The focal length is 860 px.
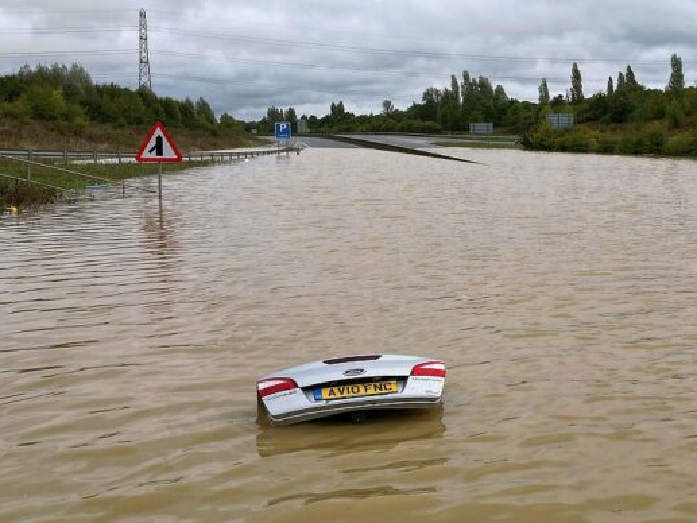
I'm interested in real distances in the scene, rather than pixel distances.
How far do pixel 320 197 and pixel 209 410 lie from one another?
82.5 feet

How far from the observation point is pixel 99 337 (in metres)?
9.76

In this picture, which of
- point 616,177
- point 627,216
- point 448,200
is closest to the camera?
point 627,216

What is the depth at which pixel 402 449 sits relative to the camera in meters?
6.14

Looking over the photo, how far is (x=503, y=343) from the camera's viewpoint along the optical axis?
358 inches

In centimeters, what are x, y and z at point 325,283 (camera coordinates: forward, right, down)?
(1294, -33, 33)

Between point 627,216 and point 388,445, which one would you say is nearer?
point 388,445

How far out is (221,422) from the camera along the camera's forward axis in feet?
22.5

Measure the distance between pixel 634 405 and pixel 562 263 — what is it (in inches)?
306

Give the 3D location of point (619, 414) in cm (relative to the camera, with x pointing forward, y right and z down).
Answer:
(664, 212, 120)

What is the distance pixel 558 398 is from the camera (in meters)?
7.12

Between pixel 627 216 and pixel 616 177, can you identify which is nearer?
pixel 627 216

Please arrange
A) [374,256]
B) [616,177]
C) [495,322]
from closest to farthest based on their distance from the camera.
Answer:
[495,322], [374,256], [616,177]

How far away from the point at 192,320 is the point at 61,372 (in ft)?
7.71

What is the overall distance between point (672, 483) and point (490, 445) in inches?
52.0

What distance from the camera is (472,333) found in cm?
956

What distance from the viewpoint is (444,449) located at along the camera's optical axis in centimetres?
610

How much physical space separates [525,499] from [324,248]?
12.2 m

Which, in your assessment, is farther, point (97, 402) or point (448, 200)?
point (448, 200)

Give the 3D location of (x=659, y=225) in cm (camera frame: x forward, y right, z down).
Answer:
(2025, 747, -85)

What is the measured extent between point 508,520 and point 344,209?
2178 centimetres

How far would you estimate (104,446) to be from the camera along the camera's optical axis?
20.9 feet

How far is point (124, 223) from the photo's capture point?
74.1 feet
